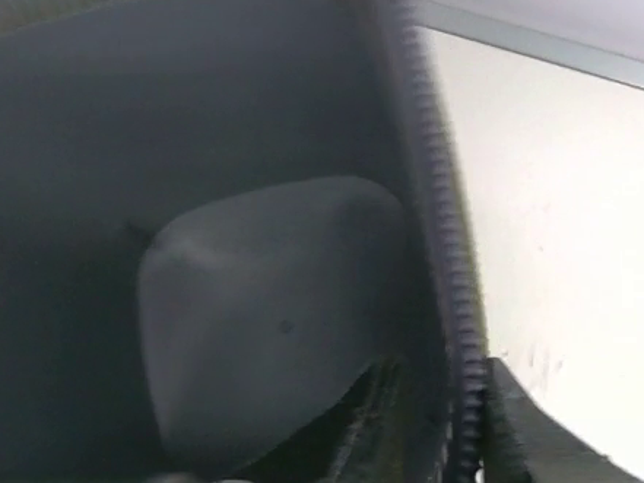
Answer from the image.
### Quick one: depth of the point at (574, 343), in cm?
44.0

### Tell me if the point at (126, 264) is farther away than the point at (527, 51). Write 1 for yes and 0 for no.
0

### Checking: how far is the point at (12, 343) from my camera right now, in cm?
25.3

